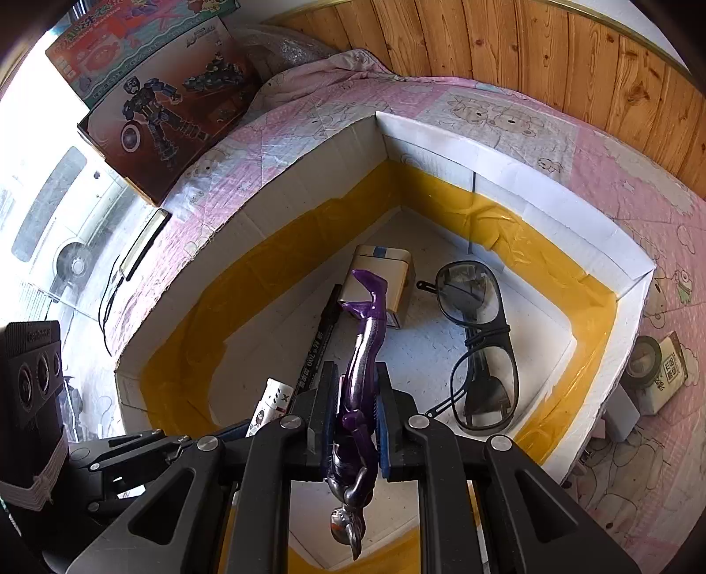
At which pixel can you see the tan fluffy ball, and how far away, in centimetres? I don't see any tan fluffy ball in this image.
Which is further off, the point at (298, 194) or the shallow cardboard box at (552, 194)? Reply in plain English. The point at (298, 194) is more distant.
